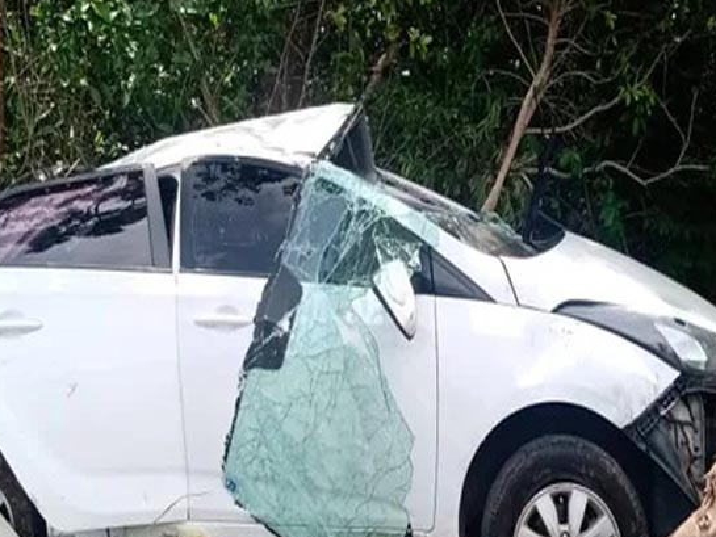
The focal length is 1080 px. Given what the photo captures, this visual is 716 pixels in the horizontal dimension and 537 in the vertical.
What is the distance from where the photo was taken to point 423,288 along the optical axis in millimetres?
3948

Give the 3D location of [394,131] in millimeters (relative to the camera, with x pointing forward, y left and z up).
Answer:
(6784, -230, 855)

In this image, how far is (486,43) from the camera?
6.78 metres

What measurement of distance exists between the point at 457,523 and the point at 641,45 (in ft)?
12.9

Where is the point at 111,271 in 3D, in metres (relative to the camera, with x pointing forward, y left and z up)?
(4.16, 0.96, -0.01)

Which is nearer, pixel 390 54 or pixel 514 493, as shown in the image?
pixel 514 493

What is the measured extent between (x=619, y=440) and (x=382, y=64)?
139 inches

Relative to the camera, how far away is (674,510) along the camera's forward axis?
3.85 metres

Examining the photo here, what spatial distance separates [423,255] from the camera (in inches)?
157

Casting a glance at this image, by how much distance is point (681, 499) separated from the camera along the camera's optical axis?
3.82 meters

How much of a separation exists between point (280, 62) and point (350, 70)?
17.7 inches

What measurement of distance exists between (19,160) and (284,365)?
343cm

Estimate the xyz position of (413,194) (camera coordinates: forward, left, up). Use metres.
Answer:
(4.87, -0.25, 0.33)

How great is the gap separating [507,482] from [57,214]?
2.10m

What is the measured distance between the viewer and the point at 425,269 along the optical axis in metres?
3.97

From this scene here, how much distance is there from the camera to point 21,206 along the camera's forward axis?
177 inches

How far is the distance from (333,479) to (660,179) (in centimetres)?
396

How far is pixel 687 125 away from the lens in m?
7.22

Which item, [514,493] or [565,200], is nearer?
[514,493]

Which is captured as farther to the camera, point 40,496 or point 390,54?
point 390,54

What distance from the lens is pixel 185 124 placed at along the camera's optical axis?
22.3ft
